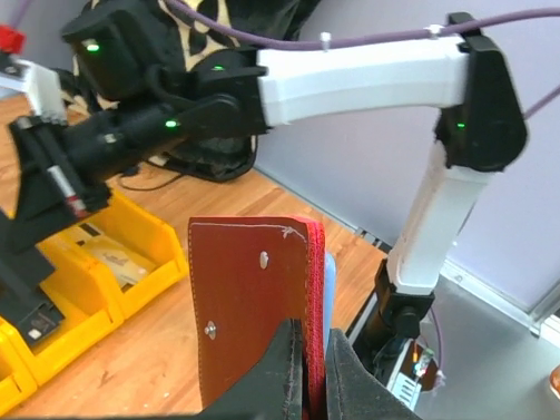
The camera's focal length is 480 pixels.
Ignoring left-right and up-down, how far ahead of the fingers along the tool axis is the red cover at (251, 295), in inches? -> 0.4 inches
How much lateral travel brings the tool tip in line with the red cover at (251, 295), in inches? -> 0.8 inches to the left
